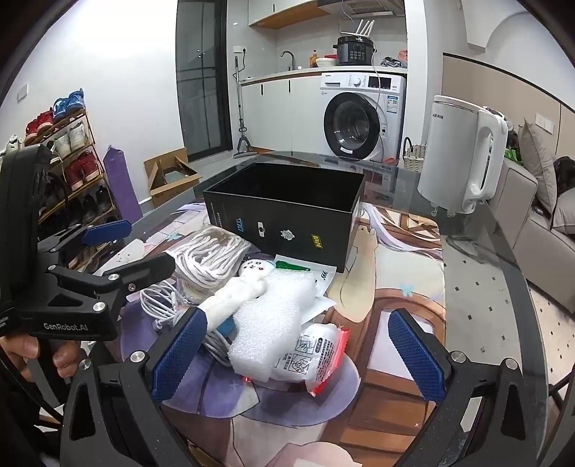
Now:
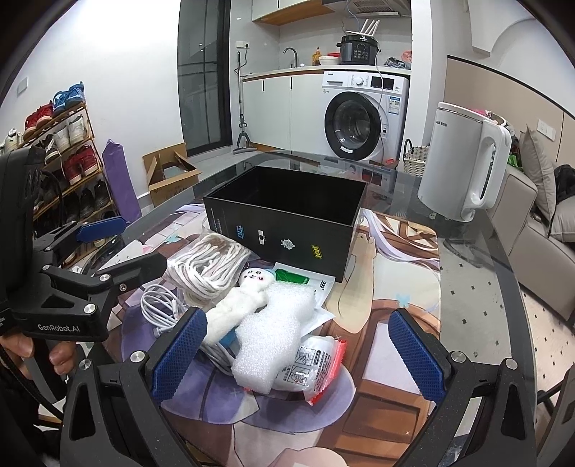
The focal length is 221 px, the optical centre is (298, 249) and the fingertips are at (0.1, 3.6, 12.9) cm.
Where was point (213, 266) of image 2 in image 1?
[212, 256]
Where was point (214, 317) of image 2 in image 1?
[212, 304]
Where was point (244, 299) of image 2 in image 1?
[243, 287]
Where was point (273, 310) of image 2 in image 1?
[272, 296]
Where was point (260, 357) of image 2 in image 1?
[257, 341]
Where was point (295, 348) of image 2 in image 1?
[295, 333]
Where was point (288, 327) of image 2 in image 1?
[287, 311]
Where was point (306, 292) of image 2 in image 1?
[306, 278]
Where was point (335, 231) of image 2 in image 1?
[335, 220]
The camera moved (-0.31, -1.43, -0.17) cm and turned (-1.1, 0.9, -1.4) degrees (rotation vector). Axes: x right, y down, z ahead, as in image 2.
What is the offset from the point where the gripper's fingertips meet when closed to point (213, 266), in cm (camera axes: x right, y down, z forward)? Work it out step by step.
In image 1: (212, 256)
Lens distortion: small
Without the rotation = (212, 256) rotated by (1.1, -0.9, 1.4) degrees = (208, 250)
Disparity in y = 250 − 266 = -16 px
Pixels from centre = 250 − 249 = 1 px
Depth = (focal length × move down − pixels from centre × move ahead) ÷ disparity = (221 × (-1.43) − 1 × (-0.17)) ÷ (-16) = (-316.03 − (-0.17)) ÷ (-16) = -315.86 ÷ (-16) = 19.7 cm
Right of the camera ≈ -8.0 cm
Down from the camera ≈ 1.6 cm
Offset = (right, down, depth) − fingertips = (-8.0, 1.6, 19.7) − (0.1, 3.6, 12.9) = (-8.1, -2.0, 6.8) cm
Is that point where the fingertips would close? no
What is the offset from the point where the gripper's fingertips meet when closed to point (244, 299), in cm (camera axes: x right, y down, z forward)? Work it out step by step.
In image 1: (243, 287)
Lens distortion: small
Without the rotation = (243, 287) rotated by (1.1, -0.9, 1.4) degrees = (239, 281)
Disparity in y = 281 − 299 = -18 px
Pixels from centre = 281 − 249 = 32 px
Depth = (focal length × move down − pixels from centre × move ahead) ÷ disparity = (221 × (-1.43) − 32 × (-0.17)) ÷ (-18) = (-316.03 − (-5.44)) ÷ (-18) = -310.59 ÷ (-18) = 17.3 cm
Right of the camera ≈ -4.4 cm
Down from the camera ≈ 4.1 cm
Offset = (right, down, depth) − fingertips = (-4.4, 4.1, 17.3) − (0.1, 3.6, 12.9) = (-4.5, 0.5, 4.4) cm
Is that point where the fingertips would close? no
